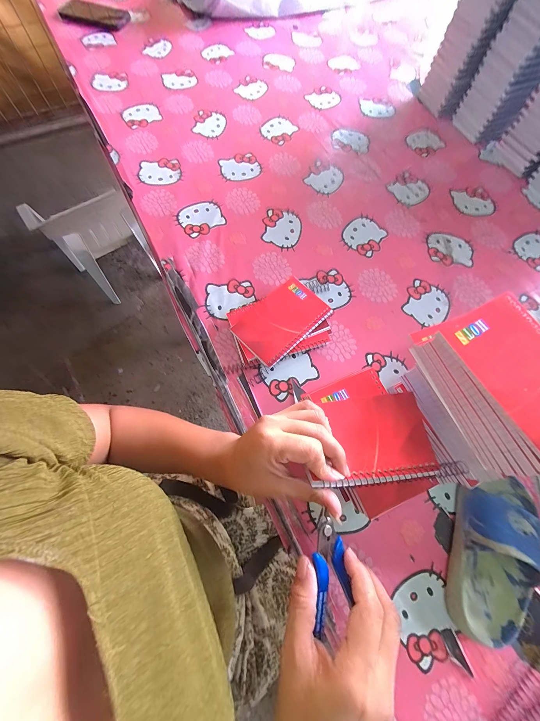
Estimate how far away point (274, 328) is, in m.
0.402
